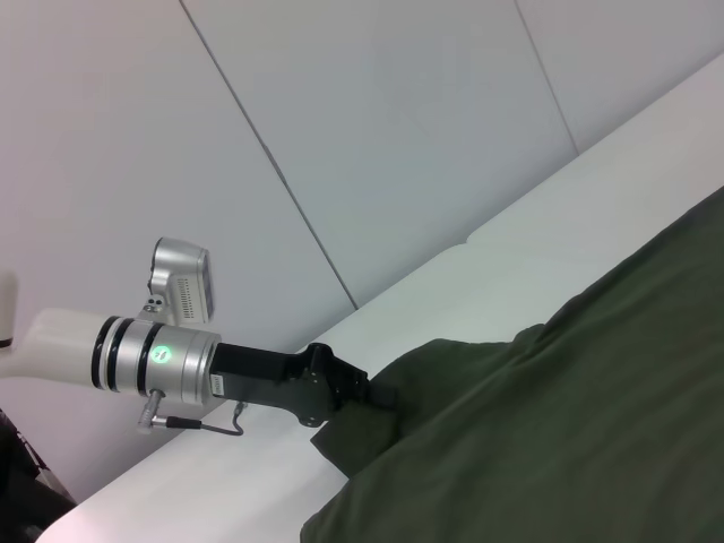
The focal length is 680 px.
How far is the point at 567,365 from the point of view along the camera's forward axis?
512mm

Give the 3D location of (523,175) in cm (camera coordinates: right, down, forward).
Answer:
(21.5, -13.5, 95.3)

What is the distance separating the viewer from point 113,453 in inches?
32.50

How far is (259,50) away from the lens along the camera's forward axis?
2.585ft

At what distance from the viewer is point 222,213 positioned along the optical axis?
0.809 m

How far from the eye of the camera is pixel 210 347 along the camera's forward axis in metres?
0.538

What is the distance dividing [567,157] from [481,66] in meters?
0.188

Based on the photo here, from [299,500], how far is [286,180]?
0.405 metres

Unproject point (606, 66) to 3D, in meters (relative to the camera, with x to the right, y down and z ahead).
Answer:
(0.335, -0.290, 0.970)

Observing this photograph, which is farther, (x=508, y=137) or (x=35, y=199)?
(x=508, y=137)

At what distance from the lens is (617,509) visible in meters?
0.377

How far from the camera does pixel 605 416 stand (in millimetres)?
446

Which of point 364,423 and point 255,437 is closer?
point 364,423

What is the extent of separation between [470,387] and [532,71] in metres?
0.535

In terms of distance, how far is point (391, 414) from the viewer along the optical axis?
0.567m

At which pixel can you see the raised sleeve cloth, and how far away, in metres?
(454,368), 0.606 metres

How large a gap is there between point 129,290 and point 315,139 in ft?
0.920

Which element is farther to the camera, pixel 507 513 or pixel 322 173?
pixel 322 173
